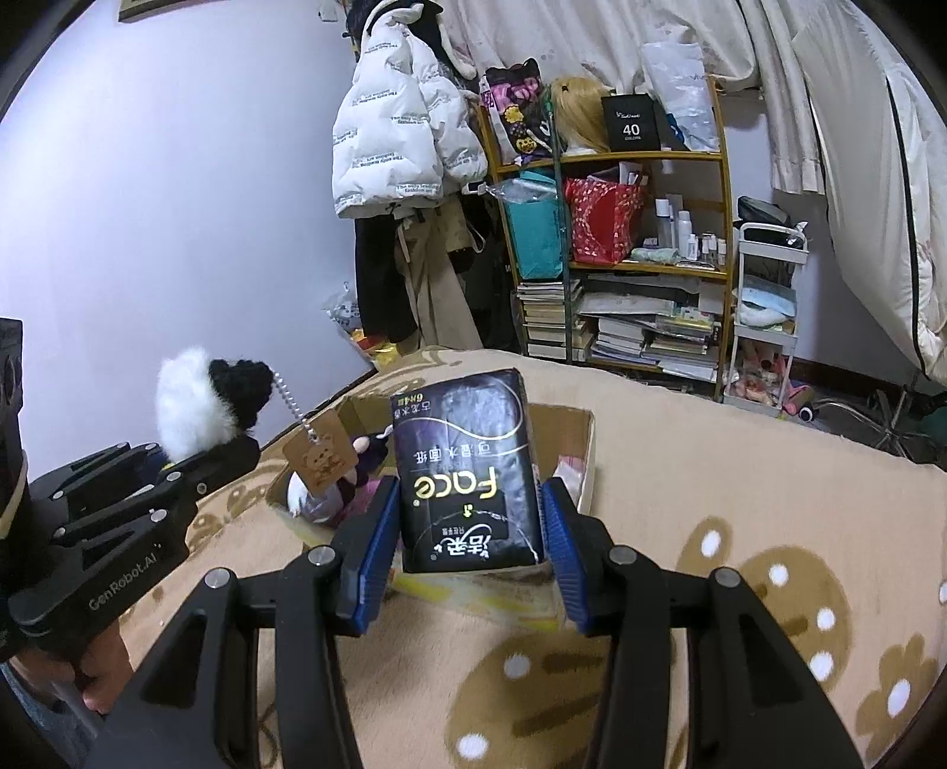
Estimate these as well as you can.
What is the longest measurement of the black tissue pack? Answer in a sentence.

From one end to the other, the black tissue pack is roughly 6.2 cm.

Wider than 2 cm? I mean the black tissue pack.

yes

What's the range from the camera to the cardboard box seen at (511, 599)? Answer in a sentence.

Relative to the camera, the cardboard box seen at (511, 599) sits at a depth of 20.1 cm.

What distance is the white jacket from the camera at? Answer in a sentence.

The white jacket lies at roughly 76.5 cm from the camera.

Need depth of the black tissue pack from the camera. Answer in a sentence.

The camera is separated from the black tissue pack by 11.1 cm.

